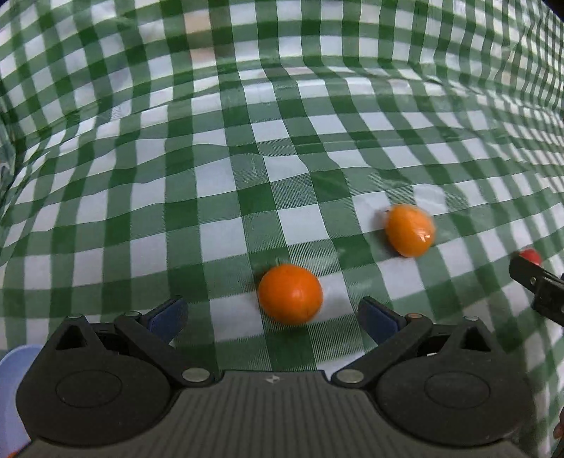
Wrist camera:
Could you estimate how far point (205, 196) is from the camera? Use cm. Leave out the unit.

20.3

point (184, 270) further from lens than point (257, 73)

no

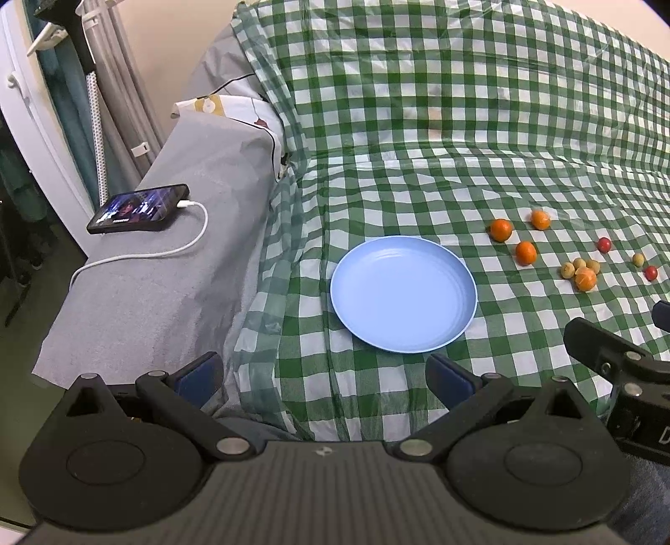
Could you estimate how far point (505, 312) is from the camera? Use cm. Leave out the unit.

37.1

point (484, 227) further from lens than point (295, 112)

no

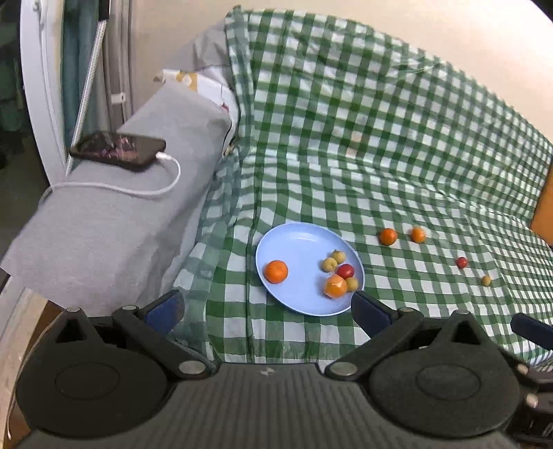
Could you estimate how far point (271, 47) is from the camera? Use cm. Leave out the unit.

56.4

point (77, 274) further from lens than point (369, 130)

no

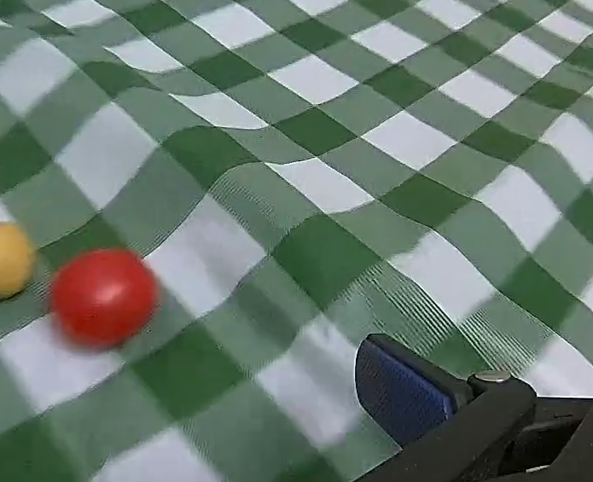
Could you estimate how far point (345, 363) is from the camera? Use cm. Leave out the unit.

19.1

point (188, 444) further from lens than point (471, 147)

no

